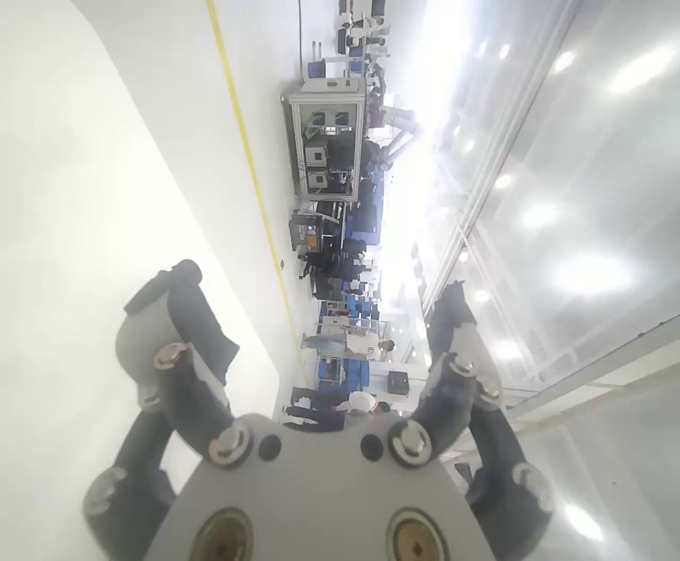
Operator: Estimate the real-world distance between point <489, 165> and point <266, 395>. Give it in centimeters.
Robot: roughly 578.3 centimeters
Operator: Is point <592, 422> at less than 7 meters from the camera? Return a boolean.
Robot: true
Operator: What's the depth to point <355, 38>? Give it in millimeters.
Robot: roughly 3659 millimeters
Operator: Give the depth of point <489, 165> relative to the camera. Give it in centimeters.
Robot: roughly 467.1 centimeters
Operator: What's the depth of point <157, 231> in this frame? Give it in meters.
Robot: roughly 0.314 meters
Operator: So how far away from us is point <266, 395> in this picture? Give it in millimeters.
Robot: roughly 776 millimeters
